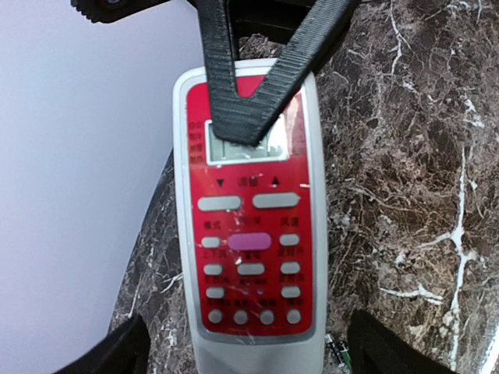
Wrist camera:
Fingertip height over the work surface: 8 in
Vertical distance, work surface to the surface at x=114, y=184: 3 in
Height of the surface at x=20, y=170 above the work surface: 12 in
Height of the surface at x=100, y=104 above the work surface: 8 in
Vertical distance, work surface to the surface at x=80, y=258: 4 in
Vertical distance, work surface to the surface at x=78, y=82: 11 in
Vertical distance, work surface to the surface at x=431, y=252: 0 in
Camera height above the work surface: 12 in
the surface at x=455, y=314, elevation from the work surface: 0 in
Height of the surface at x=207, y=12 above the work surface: 11 in
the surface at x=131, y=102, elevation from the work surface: 5 in
